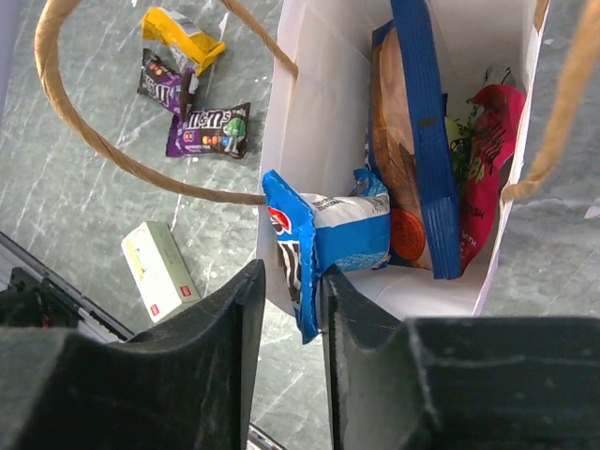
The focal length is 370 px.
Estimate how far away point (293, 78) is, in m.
0.173
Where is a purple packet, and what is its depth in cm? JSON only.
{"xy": [163, 84], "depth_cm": 42.7}
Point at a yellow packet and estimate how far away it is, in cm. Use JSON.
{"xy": [192, 47], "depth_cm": 41.4}
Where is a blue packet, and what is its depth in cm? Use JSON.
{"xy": [409, 157], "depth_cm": 18.8}
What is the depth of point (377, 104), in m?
0.195
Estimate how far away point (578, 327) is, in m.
0.035
